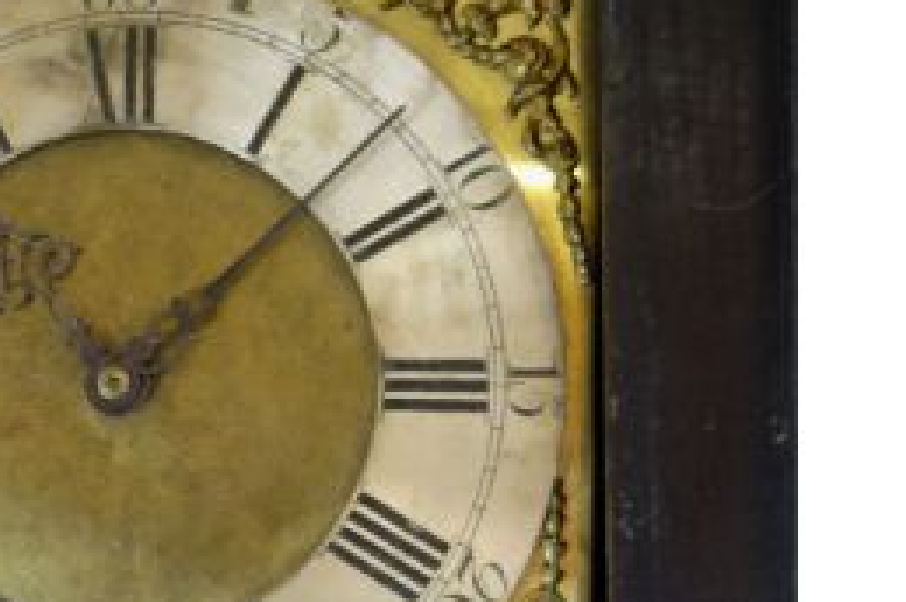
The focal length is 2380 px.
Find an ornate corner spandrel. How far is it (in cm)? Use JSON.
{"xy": [480, 29], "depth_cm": 71.8}
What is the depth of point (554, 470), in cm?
71.2
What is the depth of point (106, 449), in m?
0.744
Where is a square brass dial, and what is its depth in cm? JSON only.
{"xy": [159, 383], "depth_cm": 73.9}
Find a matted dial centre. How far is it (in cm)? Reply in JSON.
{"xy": [173, 449], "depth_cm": 73.9}
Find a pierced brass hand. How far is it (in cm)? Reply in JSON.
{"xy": [218, 288], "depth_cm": 73.5}
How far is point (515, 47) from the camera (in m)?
0.716
